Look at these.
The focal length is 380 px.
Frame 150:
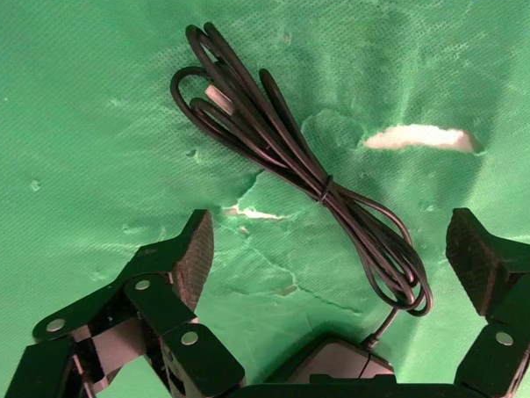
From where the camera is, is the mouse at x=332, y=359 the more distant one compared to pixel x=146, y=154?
Yes
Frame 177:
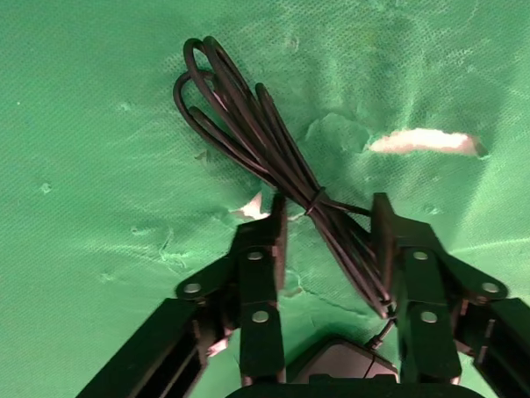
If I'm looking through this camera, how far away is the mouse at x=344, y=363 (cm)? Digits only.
19.1
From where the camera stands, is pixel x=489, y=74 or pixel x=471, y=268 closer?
pixel x=471, y=268
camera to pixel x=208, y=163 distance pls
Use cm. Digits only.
14.8
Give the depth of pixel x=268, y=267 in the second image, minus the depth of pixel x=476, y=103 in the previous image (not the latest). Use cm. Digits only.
-2.4
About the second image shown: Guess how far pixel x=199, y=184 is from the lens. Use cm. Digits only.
15.1
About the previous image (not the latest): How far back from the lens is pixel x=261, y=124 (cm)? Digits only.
13.3
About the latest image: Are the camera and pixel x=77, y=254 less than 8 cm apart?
No
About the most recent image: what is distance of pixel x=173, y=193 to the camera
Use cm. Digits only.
15.2
